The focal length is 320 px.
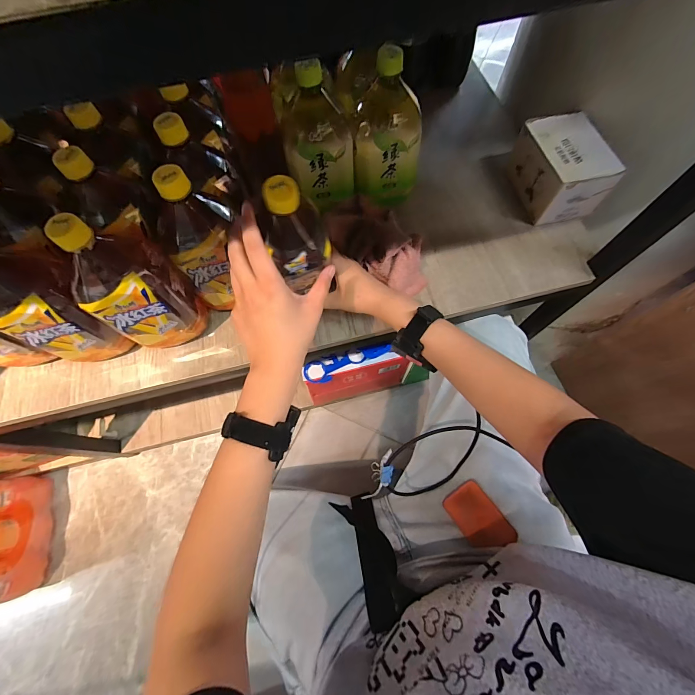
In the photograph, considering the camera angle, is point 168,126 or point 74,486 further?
point 74,486

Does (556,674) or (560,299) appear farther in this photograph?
(560,299)

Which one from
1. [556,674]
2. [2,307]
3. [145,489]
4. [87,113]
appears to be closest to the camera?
[556,674]

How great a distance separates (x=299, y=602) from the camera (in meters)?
0.418

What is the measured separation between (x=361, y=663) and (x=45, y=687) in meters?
0.847

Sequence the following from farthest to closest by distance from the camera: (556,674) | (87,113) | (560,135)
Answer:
(560,135) > (87,113) > (556,674)

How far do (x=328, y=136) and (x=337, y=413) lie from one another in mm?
611

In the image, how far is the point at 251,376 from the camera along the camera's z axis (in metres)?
0.308

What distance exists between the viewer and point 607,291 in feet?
2.723

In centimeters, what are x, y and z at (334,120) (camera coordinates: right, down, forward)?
(-1.7, -30.0, 42.8)

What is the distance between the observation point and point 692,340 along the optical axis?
51.8 cm

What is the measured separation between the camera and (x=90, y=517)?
777mm

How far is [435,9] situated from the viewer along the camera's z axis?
537 millimetres

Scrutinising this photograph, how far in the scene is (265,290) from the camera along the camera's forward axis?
29.1 cm

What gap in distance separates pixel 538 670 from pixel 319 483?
647 millimetres

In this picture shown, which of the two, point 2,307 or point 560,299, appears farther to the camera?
point 560,299

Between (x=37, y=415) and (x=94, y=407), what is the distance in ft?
0.219

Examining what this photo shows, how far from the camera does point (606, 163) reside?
1.490 ft

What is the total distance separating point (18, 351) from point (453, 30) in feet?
2.733

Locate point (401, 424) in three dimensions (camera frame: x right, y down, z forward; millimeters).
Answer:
(138, 199, 833)

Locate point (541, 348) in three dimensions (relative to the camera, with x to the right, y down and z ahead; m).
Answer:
(0.559, 0.002, 0.935)

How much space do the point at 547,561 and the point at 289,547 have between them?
0.347 meters

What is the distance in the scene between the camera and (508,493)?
1.355 feet
